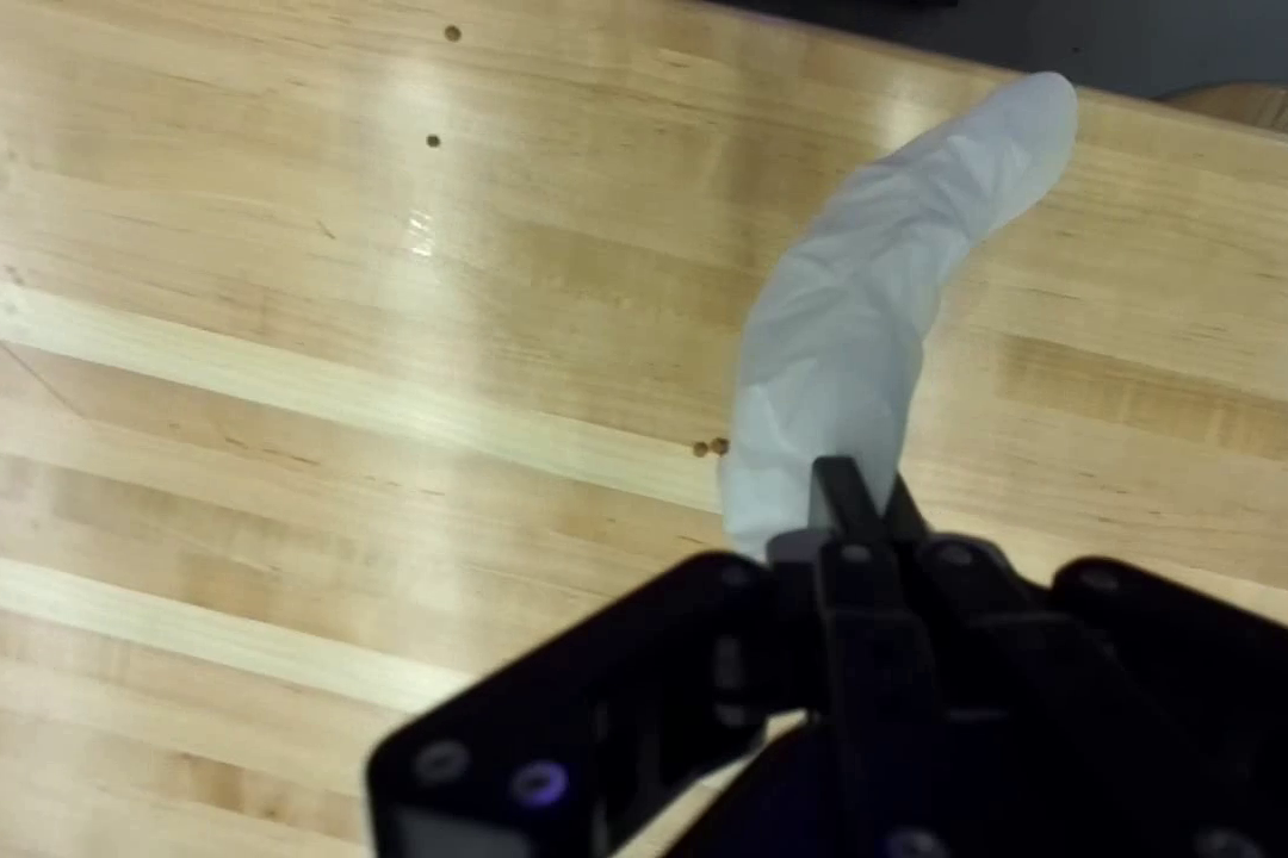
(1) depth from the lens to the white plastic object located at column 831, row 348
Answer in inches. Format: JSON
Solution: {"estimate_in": 6.6}
